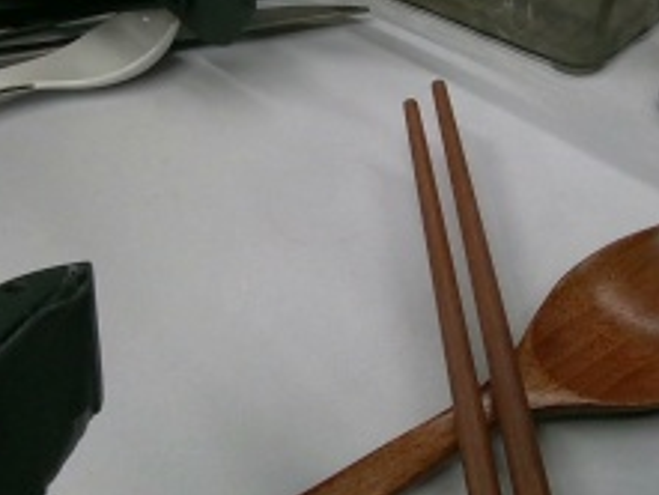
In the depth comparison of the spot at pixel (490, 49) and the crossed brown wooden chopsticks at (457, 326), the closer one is the crossed brown wooden chopsticks at (457, 326).
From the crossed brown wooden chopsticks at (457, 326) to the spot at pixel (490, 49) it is 14.3 centimetres.
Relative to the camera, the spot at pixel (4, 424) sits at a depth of 7.0 centimetres.
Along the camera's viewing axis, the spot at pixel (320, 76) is 25.3 centimetres out.
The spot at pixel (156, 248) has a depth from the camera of 20.4 centimetres.
